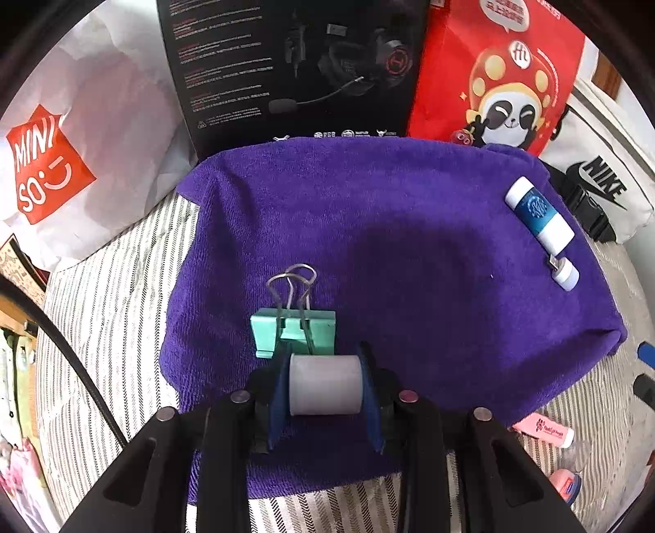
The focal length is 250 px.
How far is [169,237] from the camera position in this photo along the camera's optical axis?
0.178m

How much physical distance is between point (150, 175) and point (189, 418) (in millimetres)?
198

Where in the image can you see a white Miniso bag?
[82,156]

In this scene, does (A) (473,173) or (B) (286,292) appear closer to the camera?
(B) (286,292)

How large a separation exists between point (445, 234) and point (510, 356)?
101mm

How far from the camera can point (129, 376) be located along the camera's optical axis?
0.125 metres

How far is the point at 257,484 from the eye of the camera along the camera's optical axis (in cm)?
9.0

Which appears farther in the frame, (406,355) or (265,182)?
(265,182)

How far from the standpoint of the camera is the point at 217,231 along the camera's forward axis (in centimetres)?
14.1

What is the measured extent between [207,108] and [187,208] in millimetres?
90

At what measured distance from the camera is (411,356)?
131mm

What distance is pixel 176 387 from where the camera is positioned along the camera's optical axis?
0.093 metres

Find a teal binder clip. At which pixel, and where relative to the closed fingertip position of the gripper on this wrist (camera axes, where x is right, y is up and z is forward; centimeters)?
[294, 330], offset (-1.3, 1.3, -1.1)

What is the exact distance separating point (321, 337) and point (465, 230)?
0.470ft

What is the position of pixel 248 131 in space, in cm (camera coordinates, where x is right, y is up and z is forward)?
(-6.5, 13.3, 18.3)

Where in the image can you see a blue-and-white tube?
(538, 215)

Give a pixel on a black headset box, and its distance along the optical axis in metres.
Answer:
(294,69), 0.142 metres

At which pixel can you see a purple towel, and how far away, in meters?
(368, 229), 0.171 meters

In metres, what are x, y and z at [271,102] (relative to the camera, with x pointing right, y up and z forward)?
(-0.043, 0.150, 0.164)

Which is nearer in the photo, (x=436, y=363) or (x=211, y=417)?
(x=211, y=417)

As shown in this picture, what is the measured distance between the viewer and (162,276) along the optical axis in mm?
161

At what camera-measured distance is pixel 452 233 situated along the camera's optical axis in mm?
172

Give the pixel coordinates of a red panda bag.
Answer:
(499,81)
